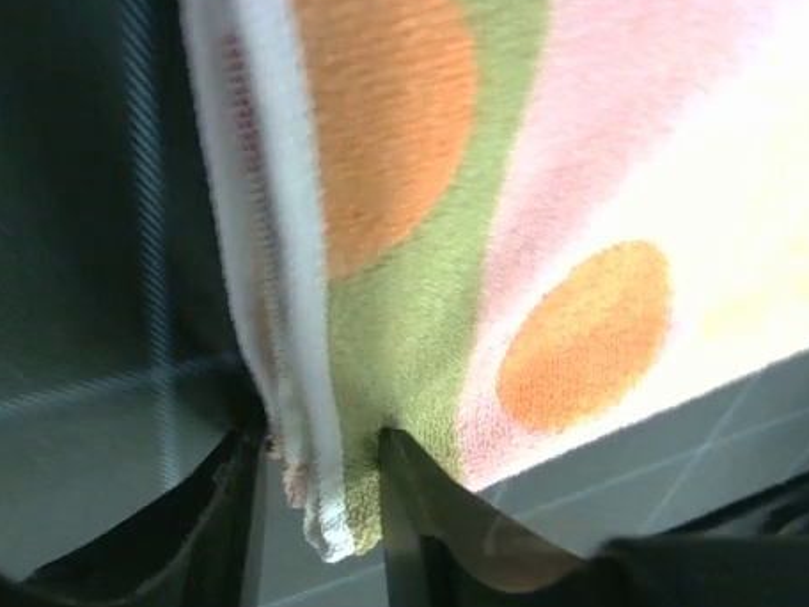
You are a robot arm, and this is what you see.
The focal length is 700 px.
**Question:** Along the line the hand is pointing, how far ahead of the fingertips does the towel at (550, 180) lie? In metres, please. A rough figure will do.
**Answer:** 0.02 metres forward.

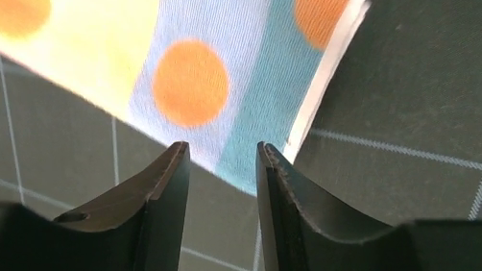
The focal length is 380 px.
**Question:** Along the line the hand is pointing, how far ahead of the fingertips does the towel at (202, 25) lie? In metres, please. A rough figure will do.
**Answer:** 0.07 metres forward.

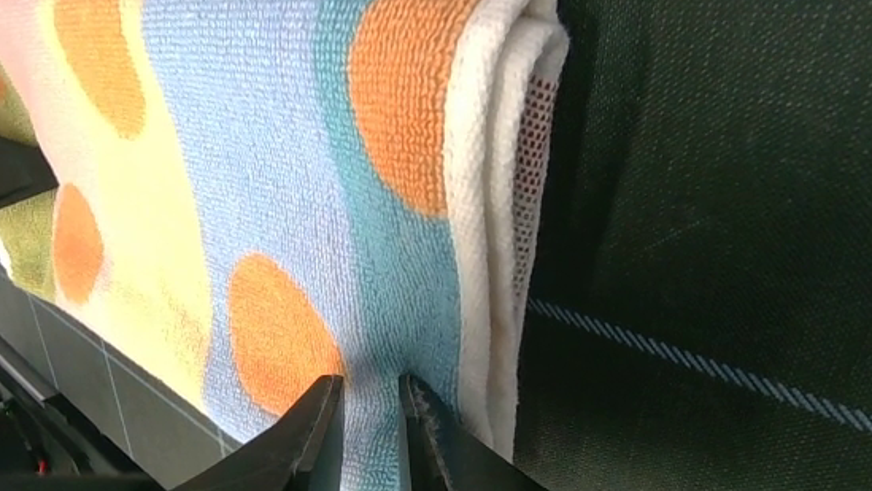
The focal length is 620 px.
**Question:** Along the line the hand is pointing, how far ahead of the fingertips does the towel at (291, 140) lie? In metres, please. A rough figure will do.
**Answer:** 0.03 metres forward.

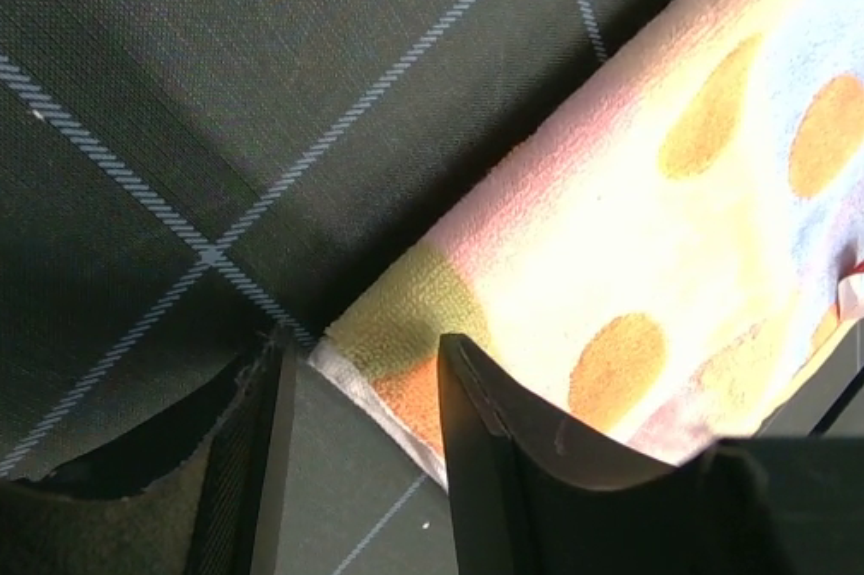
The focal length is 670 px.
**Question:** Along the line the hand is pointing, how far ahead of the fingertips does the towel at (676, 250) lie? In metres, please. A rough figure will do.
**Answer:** 0.06 metres forward.

